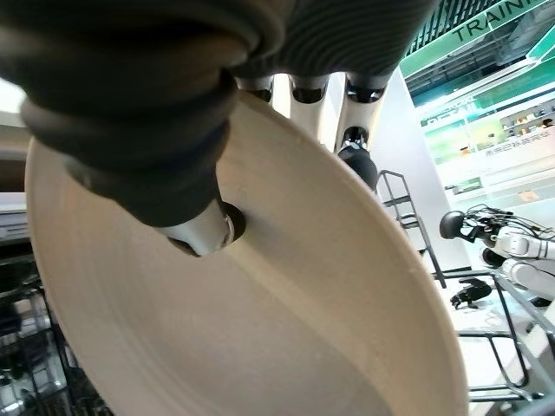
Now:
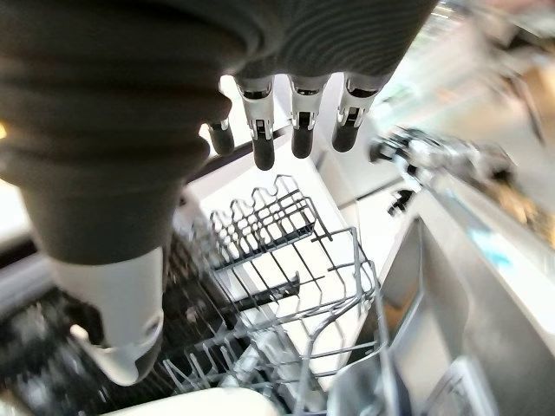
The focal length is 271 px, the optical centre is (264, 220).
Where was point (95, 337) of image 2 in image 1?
on the gripper
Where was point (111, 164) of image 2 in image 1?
on the gripper
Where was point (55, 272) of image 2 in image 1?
moved
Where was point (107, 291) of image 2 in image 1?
moved
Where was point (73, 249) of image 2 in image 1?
on the gripper
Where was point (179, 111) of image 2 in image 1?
on the gripper
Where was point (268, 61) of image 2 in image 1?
on the gripper
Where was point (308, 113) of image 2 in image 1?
moved
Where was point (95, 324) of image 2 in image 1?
on the gripper
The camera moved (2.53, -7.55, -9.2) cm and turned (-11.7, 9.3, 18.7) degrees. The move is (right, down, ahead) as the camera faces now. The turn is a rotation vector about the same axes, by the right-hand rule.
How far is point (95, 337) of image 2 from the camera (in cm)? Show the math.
Same point in image 1: it moves with the camera, so can't triangulate
Depth ≈ 8.3 cm
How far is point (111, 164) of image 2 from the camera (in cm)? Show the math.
Same point in image 1: it moves with the camera, so can't triangulate
Depth ≈ 5.3 cm
